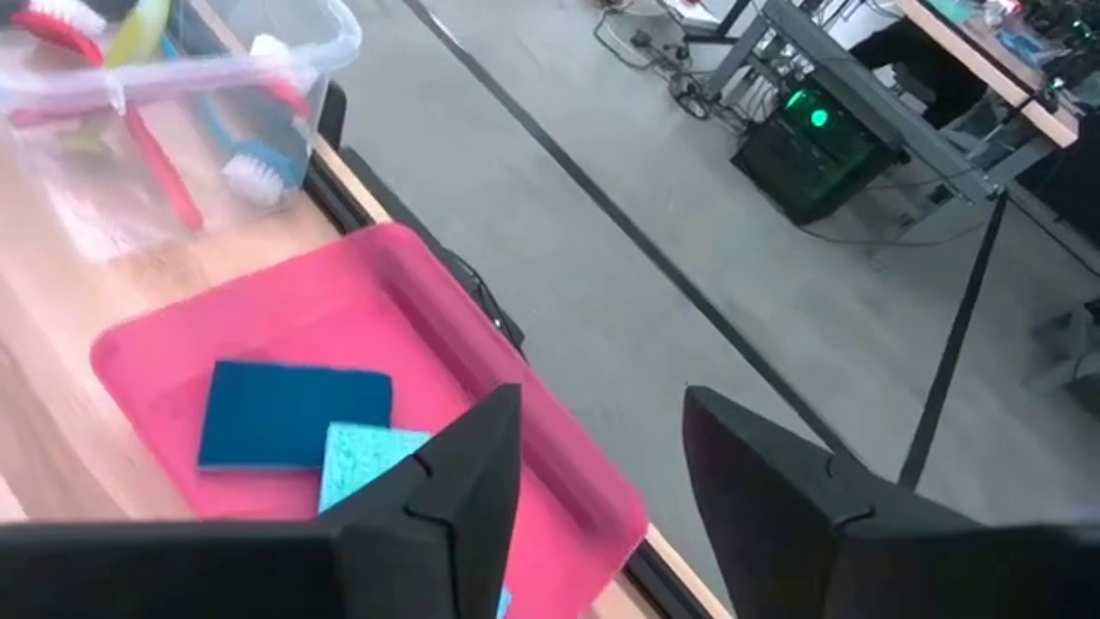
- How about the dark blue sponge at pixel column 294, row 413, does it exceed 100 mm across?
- No.
